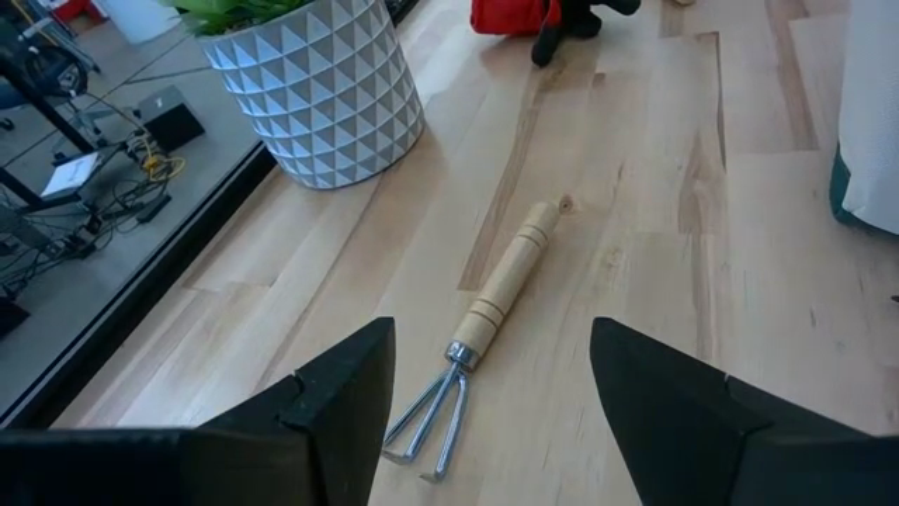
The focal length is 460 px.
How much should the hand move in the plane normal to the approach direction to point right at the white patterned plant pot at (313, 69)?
10.1 cm left; 6.9 cm up
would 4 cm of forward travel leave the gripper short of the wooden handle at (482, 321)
yes
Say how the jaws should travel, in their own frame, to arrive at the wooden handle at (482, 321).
0.3 cm right; 4.6 cm down; 9.5 cm forward
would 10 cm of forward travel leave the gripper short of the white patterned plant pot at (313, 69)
yes
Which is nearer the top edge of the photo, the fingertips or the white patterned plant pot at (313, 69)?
the white patterned plant pot at (313, 69)
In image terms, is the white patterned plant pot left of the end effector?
yes
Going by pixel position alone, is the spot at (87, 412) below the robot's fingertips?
yes
